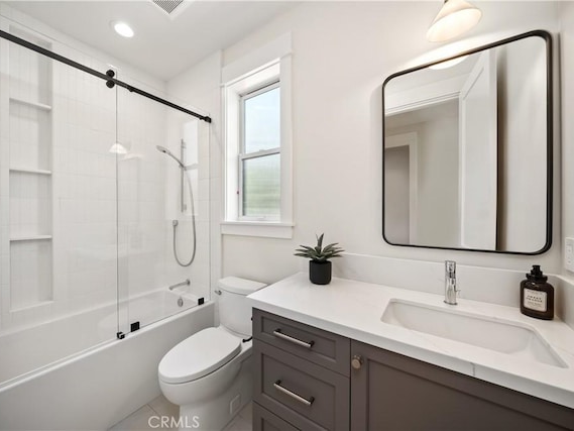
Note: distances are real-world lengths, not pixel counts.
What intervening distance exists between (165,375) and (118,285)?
99cm

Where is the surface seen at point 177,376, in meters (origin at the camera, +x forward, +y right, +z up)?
(1.11, -0.54, -0.78)

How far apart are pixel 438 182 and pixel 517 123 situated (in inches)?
13.2

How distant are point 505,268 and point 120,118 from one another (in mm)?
2543

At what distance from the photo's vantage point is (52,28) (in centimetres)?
163

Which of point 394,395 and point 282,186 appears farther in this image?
point 282,186

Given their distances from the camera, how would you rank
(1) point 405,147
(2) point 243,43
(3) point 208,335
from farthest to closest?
(2) point 243,43, (3) point 208,335, (1) point 405,147

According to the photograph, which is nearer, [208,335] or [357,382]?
[357,382]

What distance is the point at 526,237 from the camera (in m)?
0.98

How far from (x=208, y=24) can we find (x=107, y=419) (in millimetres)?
2610

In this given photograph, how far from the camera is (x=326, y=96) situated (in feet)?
4.75

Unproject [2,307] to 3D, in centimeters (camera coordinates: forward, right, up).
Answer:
(143, -187, -60)

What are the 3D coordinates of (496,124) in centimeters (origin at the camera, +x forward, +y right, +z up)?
(103, 87, 38)

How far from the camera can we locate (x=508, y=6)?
1.02m

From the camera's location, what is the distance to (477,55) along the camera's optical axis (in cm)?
106

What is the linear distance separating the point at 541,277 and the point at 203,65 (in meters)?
2.57

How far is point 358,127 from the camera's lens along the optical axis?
1.34 meters

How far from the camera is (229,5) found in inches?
59.6

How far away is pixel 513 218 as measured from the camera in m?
1.00

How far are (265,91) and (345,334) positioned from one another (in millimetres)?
1869

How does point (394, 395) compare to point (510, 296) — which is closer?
point (394, 395)

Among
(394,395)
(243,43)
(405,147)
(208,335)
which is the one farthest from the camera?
(243,43)

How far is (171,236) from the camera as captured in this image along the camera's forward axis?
6.73 ft
